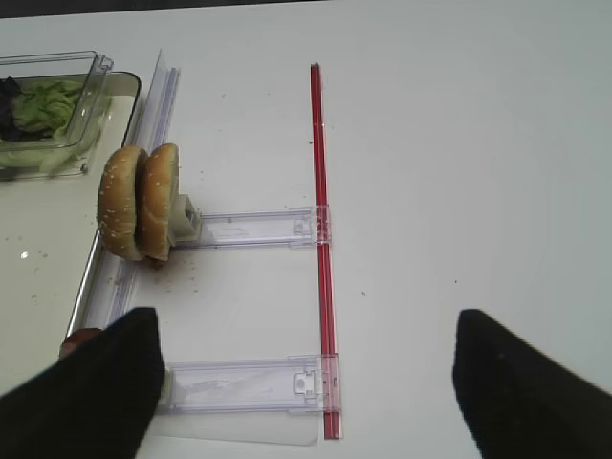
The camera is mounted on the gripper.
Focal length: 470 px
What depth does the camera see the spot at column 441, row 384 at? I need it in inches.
12.9 inches, roughly.
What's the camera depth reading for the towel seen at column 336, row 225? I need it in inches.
No towel in view, so I can't say.
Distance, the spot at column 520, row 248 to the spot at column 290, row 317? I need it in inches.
About 7.8 inches apart.
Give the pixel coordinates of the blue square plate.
I can't see the blue square plate here.
